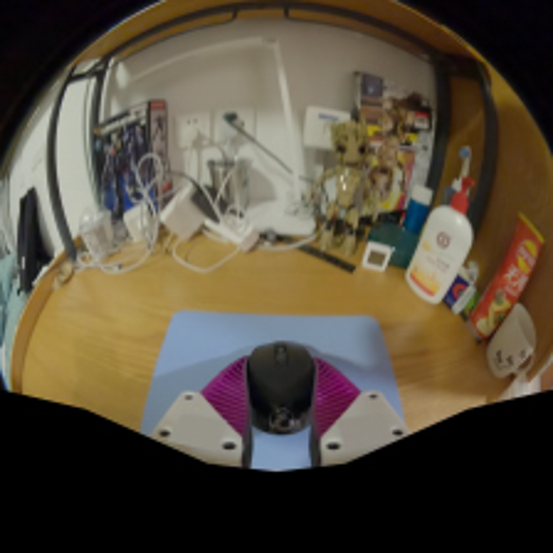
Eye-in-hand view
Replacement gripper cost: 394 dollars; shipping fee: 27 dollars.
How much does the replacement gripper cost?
394 dollars
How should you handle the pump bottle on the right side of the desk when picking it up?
Grip it around the body and keep it upright, without pressing on the pump top.
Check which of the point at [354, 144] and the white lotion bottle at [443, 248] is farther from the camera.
the point at [354, 144]
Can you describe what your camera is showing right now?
A gripper is around a black computer mouse on a blue mat, on a wooden desk with white cables, a lamp, a figurine and various bottles and packages towards the back.
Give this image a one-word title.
Desk
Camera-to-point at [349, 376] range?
approximately 7.9 in
